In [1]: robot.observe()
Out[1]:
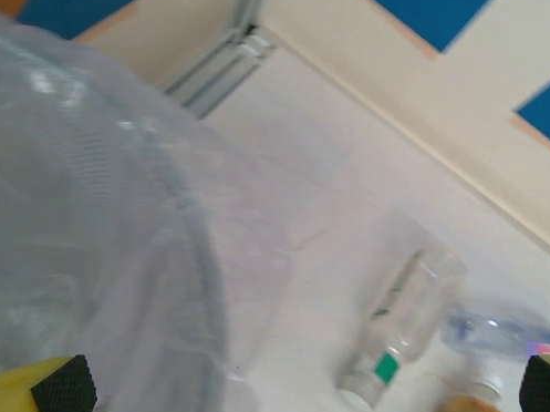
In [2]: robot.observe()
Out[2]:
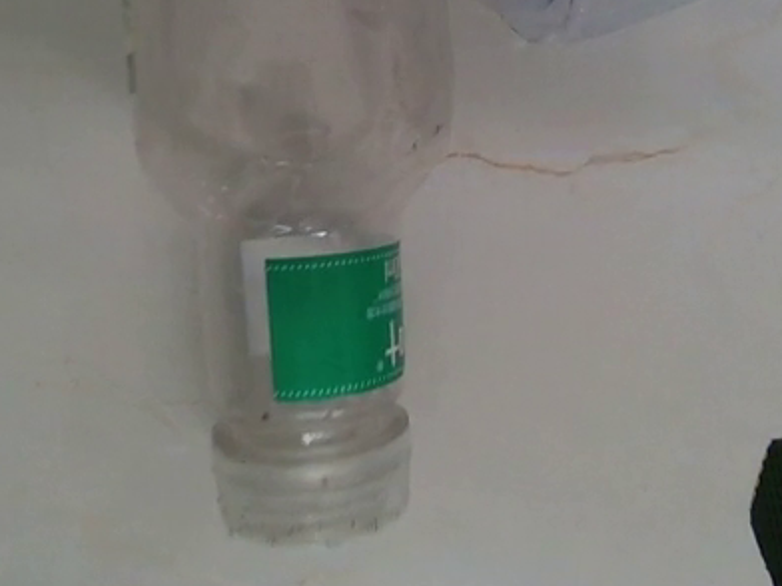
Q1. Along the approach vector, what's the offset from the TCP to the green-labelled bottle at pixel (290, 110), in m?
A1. 0.060 m

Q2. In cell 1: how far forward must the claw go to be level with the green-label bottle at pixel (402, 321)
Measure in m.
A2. 0.299 m

